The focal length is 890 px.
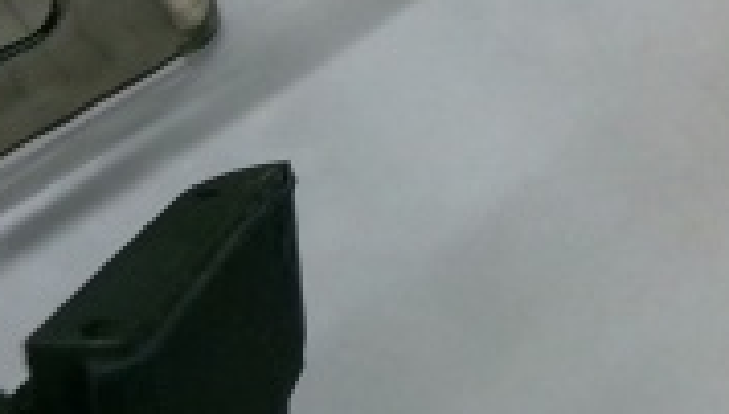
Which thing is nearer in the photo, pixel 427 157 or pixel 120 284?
pixel 120 284

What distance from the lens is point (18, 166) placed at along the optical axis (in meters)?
0.223

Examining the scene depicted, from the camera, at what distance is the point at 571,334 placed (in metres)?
0.196

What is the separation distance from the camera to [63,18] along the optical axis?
0.648ft

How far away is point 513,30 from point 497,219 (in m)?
0.055

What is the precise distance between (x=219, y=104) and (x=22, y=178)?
0.151 feet

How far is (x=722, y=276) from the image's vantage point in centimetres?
19.9

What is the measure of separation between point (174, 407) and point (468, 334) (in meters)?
0.130

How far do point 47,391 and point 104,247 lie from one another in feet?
0.476

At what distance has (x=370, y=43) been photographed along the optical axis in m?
0.233

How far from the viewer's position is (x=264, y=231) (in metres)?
0.090

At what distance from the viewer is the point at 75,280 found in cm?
21.1

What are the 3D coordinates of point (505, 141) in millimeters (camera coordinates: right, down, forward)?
(35, -16, 218)

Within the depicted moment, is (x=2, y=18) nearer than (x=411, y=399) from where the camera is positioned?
No

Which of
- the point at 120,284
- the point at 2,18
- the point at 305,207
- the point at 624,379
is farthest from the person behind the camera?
the point at 2,18

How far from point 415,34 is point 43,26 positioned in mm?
86

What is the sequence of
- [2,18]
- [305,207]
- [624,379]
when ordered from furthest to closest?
[2,18], [305,207], [624,379]

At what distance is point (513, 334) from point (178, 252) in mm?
126

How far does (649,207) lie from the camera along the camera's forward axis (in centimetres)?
20.7

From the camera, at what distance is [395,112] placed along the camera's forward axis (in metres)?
0.223

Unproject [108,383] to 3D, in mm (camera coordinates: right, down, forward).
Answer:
(-18, 12, 69)

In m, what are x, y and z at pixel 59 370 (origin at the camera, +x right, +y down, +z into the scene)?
(-0.022, 0.012, 0.071)

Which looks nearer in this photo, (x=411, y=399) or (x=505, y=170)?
(x=411, y=399)
